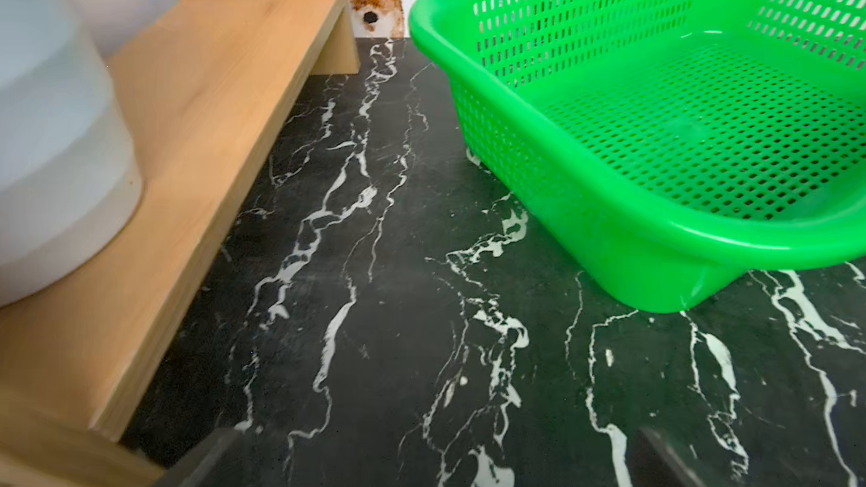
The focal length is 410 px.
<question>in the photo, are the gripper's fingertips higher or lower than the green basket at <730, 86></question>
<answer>lower</answer>
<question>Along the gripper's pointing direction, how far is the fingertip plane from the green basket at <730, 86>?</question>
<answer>30.0 cm</answer>
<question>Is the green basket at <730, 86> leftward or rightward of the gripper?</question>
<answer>right</answer>
